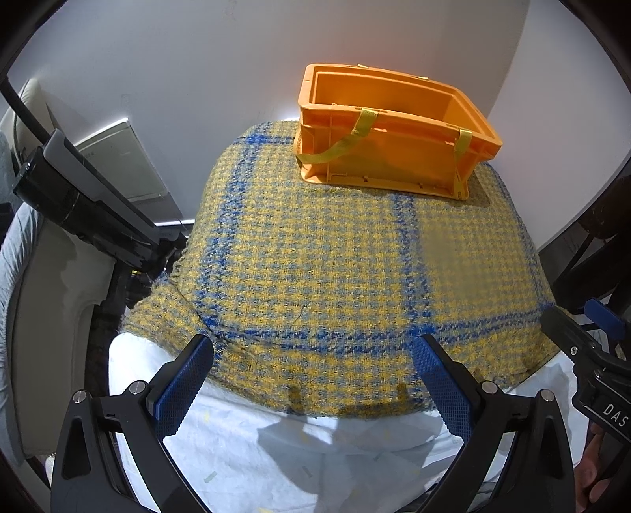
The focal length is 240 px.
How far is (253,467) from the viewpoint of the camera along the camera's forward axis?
0.177m

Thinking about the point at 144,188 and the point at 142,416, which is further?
the point at 144,188

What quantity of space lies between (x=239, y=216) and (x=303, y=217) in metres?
0.099

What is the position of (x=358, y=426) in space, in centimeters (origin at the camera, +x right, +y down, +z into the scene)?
(4.9, 17.2, 21.7)

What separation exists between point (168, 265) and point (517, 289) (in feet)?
3.326

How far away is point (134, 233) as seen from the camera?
58.3 cm

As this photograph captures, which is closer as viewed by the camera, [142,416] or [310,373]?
[142,416]

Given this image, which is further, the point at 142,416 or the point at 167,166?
the point at 167,166

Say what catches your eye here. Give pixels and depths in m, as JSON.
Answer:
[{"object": "orange plastic crate", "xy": [394, 130], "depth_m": 0.256}, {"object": "white sheet", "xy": [275, 442], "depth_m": 0.199}]

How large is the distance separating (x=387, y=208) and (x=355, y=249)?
87mm

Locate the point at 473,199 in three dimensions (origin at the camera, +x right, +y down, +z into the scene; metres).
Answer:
(0.272, -0.113, 0.333)

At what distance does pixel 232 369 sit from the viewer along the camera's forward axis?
0.247 meters

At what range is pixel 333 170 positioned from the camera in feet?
1.150

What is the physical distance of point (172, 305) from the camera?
191 mm

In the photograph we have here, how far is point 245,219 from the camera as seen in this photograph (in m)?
0.351

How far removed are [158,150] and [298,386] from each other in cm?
71.2

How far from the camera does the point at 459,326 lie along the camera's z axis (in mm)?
255

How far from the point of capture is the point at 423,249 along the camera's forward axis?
0.305 m
